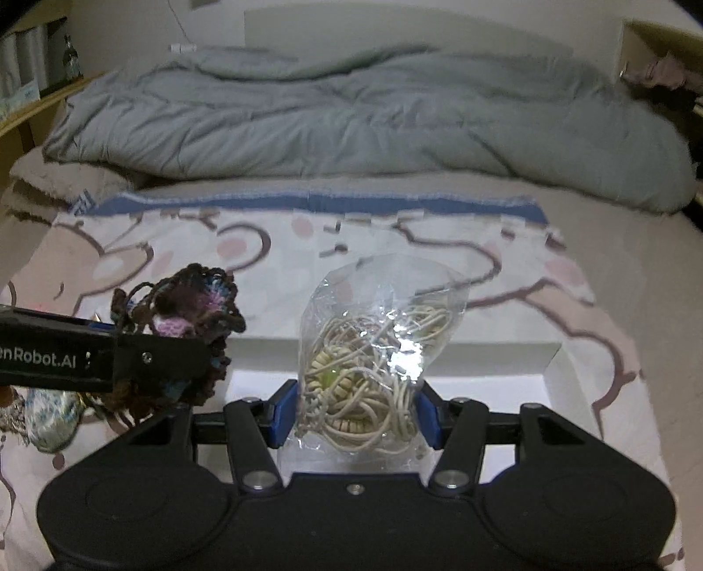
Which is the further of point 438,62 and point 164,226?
point 438,62

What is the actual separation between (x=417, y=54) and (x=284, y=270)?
816 mm

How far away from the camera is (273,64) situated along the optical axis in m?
0.743

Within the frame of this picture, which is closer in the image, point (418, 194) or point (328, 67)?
point (418, 194)

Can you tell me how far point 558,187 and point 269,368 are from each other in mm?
708

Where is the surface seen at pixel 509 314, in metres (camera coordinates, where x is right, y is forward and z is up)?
(0.168, 0.339, -0.011)

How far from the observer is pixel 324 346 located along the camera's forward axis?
131mm

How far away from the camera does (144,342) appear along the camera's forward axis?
11.8 centimetres

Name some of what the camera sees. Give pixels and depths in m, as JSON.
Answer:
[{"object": "white box", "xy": [505, 355], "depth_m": 0.270}]

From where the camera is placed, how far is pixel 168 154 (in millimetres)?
562

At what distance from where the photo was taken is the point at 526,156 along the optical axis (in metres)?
0.583

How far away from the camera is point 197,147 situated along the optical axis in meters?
0.573

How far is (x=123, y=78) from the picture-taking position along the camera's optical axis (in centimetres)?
59.3

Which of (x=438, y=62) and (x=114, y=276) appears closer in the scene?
(x=114, y=276)

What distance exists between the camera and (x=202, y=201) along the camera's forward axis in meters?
0.520

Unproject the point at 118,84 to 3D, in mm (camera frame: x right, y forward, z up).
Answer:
(-694, 583, 638)

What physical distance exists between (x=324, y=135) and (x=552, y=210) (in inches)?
18.62

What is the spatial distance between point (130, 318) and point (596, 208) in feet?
2.628
